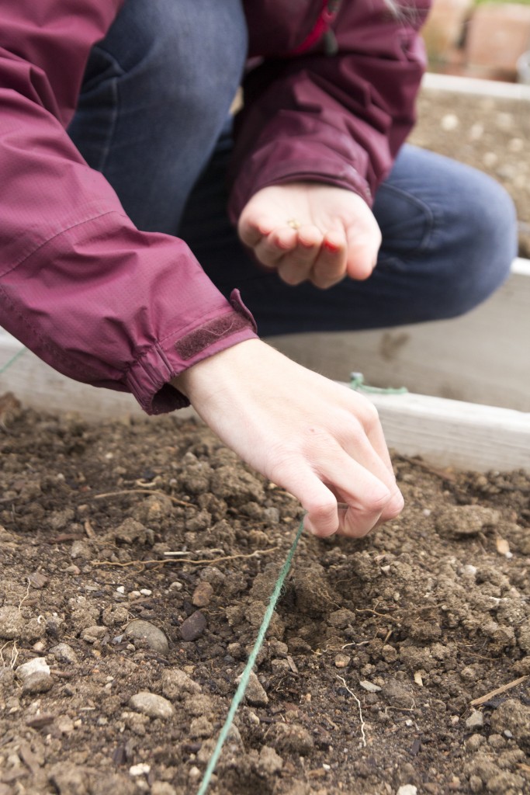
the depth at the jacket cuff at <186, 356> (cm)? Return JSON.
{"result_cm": 61.3}
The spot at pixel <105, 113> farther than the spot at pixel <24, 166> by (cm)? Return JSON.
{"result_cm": 18.4}
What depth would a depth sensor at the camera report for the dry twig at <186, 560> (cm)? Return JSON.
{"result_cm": 72.1}
